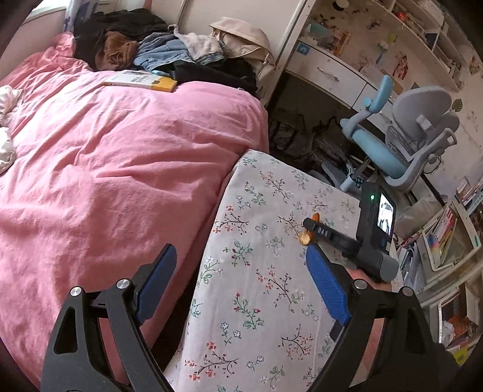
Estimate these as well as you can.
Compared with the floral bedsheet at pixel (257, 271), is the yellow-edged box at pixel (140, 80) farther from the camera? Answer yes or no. Yes.
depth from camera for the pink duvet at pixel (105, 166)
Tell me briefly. The camera sees the pink duvet at pixel (105, 166) at a depth of 21.6 cm.
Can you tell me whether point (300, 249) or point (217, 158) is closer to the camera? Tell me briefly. In the depth comparison of point (300, 249) and point (217, 158), the closer one is point (300, 249).
